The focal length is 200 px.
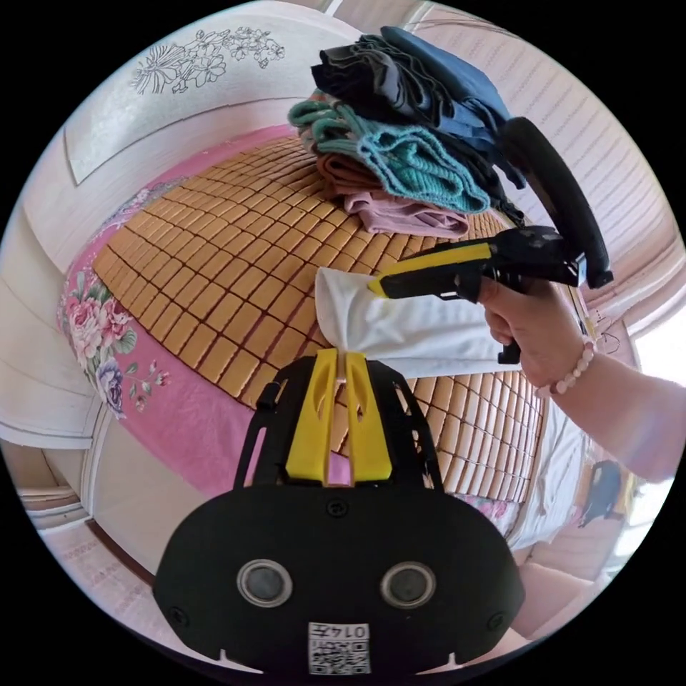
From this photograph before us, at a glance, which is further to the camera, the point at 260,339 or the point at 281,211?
the point at 281,211

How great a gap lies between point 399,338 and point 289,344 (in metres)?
0.125

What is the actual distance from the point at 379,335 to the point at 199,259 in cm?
24.7

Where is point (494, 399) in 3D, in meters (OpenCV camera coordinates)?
(0.232, 0.077, 0.257)

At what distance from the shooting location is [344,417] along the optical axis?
0.634ft

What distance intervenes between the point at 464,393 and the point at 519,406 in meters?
0.157

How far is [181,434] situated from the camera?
0.494 ft

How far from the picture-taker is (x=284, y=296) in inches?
8.64

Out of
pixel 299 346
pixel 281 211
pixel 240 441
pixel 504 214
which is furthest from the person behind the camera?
pixel 504 214

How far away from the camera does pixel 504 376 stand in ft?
0.906

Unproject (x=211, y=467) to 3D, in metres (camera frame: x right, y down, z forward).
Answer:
(-0.129, 0.114, 0.151)

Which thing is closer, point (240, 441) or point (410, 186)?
point (240, 441)

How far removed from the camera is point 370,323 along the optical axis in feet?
0.748

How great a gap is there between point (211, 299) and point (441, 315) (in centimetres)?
29.8

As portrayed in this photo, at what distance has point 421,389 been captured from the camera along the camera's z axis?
228mm

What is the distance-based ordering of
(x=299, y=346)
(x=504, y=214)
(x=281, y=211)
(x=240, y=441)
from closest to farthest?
1. (x=240, y=441)
2. (x=299, y=346)
3. (x=281, y=211)
4. (x=504, y=214)

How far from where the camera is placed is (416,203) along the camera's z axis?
0.309 metres

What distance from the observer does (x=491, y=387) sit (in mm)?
260

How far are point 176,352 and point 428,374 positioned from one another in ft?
0.939

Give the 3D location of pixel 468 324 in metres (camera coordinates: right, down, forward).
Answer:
(0.190, -0.038, 0.275)

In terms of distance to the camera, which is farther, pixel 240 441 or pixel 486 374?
pixel 486 374

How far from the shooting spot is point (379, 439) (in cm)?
7.1

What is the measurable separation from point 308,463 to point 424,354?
0.685 ft
